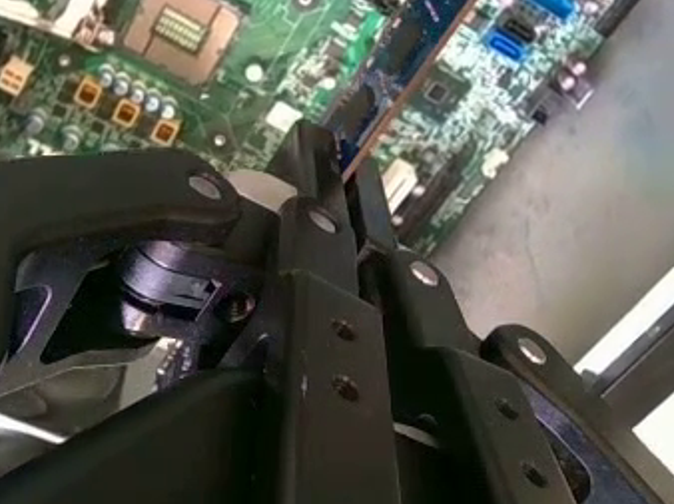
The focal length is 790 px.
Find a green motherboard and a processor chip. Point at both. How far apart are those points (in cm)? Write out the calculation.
Green motherboard: at (230, 38), depth ≈ 33.2 cm
Processor chip: at (182, 28), depth ≈ 33.2 cm
Offset across the image ≈ 2.1 cm
Depth offset = 33.2 - 33.2 = 0.0 cm
Total distance = √(offset across the image² + depth offset²) = √(2.1² + 0.0²) = 2.1 cm
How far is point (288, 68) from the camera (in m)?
0.342
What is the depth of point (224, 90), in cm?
34.7
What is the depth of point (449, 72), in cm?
34.4
